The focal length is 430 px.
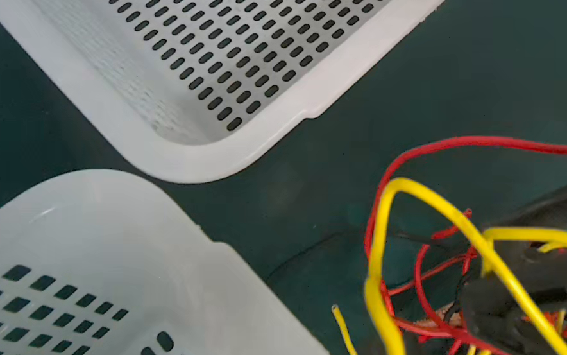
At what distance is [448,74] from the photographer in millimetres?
295

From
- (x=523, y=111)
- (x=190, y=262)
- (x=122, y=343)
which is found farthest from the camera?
(x=523, y=111)

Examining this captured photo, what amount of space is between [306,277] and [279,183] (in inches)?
2.21

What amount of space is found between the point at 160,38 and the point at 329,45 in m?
0.114

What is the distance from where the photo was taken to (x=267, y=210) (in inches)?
11.04

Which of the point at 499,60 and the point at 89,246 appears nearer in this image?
the point at 89,246

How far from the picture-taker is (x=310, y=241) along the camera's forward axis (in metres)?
0.273

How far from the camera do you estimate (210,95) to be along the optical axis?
29.7cm

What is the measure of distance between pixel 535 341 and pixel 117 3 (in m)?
0.319

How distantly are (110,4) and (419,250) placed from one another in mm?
262

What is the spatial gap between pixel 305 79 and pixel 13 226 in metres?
0.114

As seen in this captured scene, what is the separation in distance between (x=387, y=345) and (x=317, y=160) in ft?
0.665

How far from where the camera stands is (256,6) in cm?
31.7

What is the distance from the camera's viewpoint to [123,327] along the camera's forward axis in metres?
0.255

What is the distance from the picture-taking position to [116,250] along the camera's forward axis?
20.2cm

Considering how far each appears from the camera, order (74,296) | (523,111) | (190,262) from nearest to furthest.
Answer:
(190,262), (74,296), (523,111)

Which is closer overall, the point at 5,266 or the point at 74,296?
the point at 5,266

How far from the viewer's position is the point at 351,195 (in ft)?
0.912

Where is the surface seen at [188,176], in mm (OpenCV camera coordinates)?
(-34, -1, 179)

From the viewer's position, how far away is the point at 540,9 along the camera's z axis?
303 millimetres

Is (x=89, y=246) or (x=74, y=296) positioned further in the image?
(x=74, y=296)

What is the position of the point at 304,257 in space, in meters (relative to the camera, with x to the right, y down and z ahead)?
(0.016, 0.043, 0.270)

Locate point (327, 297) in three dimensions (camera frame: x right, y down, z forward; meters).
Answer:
(0.028, 0.064, 0.263)
